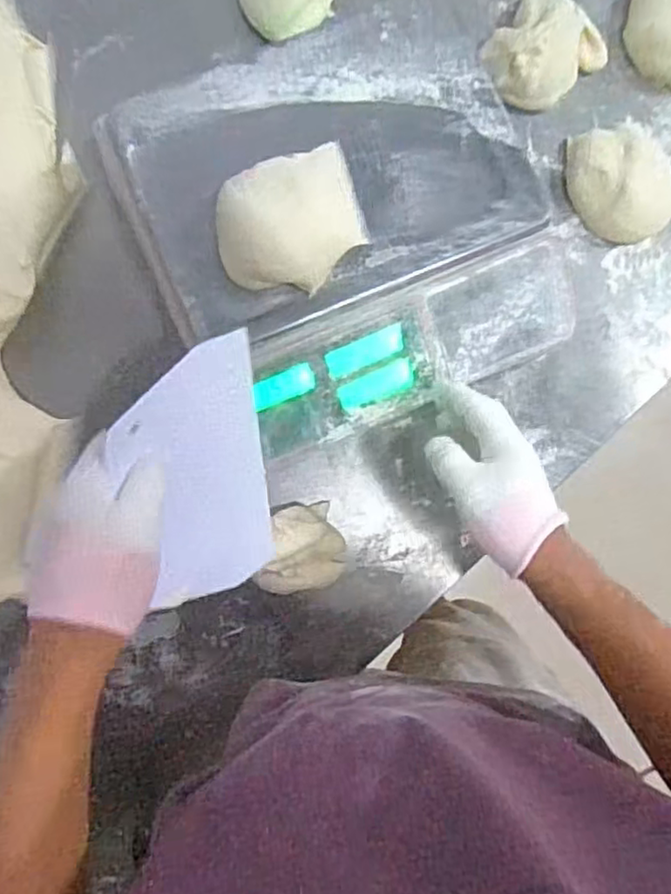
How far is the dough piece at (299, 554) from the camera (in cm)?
59.9
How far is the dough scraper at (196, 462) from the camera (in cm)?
46.0
